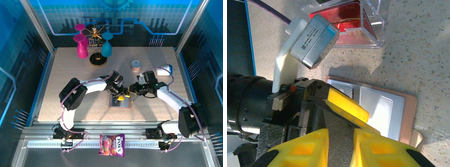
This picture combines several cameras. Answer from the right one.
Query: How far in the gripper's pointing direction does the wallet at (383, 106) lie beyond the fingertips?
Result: 7.5 cm.
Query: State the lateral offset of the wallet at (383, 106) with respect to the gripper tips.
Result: Right 5.5 cm.
